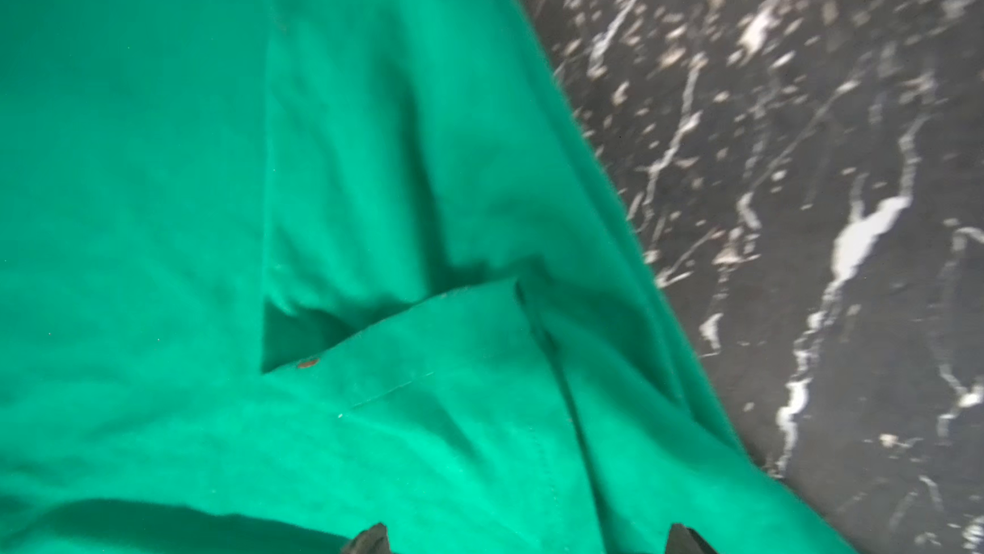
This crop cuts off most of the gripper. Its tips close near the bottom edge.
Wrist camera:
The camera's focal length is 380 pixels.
Camera view: the green cloth @ (x=300, y=173) left or right of the gripper?
left
What distance separates the green cloth @ (x=300, y=173) from the camera?
around 12.1 cm
What is the vertical displacement of the green cloth @ (x=300, y=173) from the gripper axis in the gripper's frame?
up: 7.5 cm
